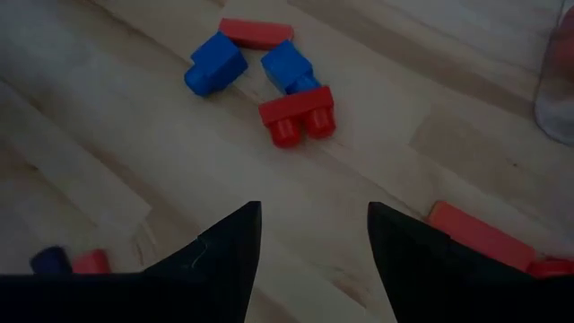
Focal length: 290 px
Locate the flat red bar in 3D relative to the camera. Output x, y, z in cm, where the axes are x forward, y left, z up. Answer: (29.1, 3.4, 12.9)
